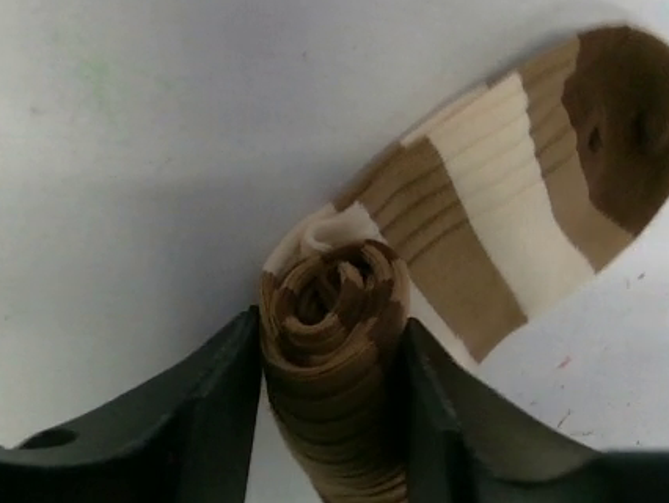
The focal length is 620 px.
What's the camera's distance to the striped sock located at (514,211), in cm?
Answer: 17.0 cm
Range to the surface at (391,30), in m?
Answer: 0.143 m
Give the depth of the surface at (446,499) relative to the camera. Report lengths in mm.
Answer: 75 mm
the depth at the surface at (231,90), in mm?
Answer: 134 mm
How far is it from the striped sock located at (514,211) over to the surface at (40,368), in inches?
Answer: 5.0 in
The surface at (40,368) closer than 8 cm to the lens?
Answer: No
